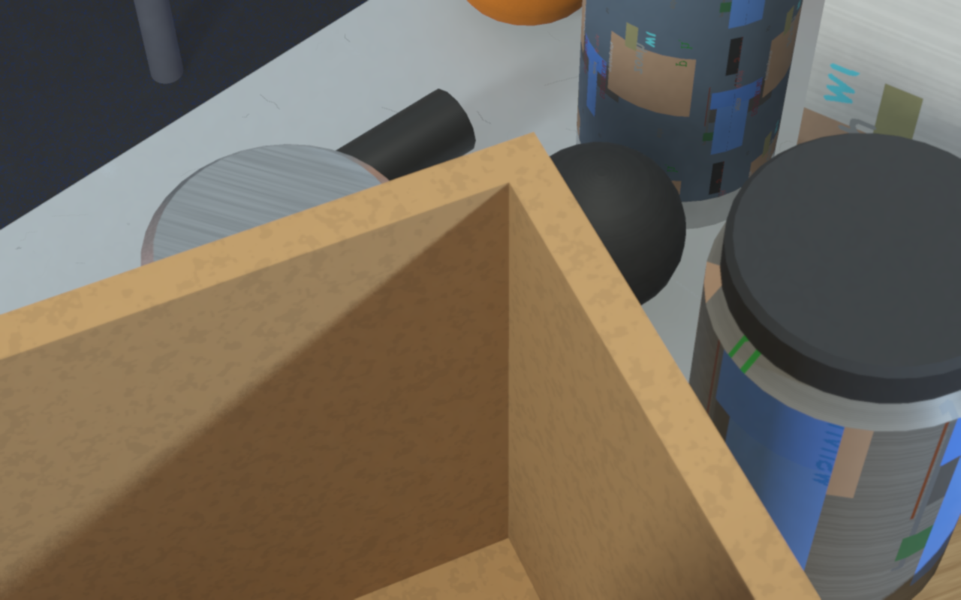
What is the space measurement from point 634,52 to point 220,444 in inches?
7.75

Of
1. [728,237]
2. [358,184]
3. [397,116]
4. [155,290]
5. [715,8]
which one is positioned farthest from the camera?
[397,116]

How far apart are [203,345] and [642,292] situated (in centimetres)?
19.8

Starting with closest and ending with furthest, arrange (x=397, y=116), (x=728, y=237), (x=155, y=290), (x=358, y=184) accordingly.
1. (x=155, y=290)
2. (x=728, y=237)
3. (x=358, y=184)
4. (x=397, y=116)

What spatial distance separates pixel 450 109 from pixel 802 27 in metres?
0.147

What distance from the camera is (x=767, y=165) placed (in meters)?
0.459

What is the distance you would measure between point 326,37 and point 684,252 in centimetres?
16.3

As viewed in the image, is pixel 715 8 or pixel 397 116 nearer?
pixel 715 8

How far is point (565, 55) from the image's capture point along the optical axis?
0.669 m

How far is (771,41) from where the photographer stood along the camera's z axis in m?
0.557

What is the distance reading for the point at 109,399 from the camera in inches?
16.10

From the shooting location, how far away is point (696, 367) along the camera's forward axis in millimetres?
481

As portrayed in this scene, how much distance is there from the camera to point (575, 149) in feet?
1.882

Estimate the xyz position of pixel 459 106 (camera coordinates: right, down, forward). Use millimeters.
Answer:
(-7, -66, 622)

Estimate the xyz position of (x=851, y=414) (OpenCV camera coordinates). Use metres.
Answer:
(0.089, 0.028, 0.435)

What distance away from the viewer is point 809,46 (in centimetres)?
67.1

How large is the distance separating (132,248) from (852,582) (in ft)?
0.883

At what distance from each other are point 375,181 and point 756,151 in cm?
16.4

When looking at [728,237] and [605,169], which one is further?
[605,169]

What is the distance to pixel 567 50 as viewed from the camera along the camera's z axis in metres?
0.671

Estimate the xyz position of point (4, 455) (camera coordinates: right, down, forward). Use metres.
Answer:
(-0.107, 0.035, 0.409)

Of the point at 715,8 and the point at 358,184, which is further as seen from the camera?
the point at 715,8

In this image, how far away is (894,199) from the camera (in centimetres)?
45.2
